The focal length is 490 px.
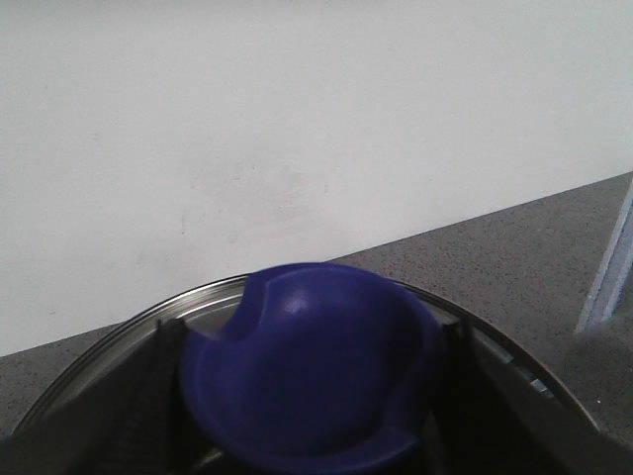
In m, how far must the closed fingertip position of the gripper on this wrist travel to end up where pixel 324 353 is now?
0.005

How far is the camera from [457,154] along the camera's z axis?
473 mm

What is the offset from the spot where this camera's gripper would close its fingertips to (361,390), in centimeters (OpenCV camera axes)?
(1.1, 0.7, -0.3)

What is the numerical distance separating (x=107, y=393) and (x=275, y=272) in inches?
2.28

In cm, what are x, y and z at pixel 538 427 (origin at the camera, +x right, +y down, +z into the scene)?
(3.4, 3.2, 7.5)

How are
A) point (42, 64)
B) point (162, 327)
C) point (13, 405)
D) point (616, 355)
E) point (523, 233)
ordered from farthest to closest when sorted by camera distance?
1. point (523, 233)
2. point (616, 355)
3. point (13, 405)
4. point (42, 64)
5. point (162, 327)

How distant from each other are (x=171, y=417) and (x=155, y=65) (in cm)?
26.8

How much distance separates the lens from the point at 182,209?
1.222 feet

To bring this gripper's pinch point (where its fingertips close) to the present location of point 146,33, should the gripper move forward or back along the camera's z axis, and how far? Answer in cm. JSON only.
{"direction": "forward", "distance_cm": 18.7}

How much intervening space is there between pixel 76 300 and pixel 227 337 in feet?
0.990

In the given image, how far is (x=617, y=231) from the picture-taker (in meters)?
0.500

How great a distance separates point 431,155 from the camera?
45.9cm

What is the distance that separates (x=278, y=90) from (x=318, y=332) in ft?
0.881

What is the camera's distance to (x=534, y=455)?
0.227 feet

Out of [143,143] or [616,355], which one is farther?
[616,355]

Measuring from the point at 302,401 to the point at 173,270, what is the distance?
1.010 feet

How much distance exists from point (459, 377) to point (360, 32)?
1.058 ft

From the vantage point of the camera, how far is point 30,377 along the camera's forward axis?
341mm

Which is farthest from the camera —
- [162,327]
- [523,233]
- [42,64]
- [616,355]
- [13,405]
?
[523,233]

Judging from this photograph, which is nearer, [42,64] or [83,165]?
[42,64]

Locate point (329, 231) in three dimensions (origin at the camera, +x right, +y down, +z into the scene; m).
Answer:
(0.012, 0.012, 0.451)

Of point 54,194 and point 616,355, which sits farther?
point 616,355

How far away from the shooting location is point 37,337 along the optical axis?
36.7 cm

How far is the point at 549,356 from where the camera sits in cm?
36.4

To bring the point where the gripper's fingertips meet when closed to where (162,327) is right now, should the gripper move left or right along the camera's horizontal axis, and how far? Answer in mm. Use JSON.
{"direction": "left", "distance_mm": 32}

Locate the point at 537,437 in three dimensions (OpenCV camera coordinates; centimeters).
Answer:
(3.2, 3.2, 7.1)

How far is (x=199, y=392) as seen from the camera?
0.099m
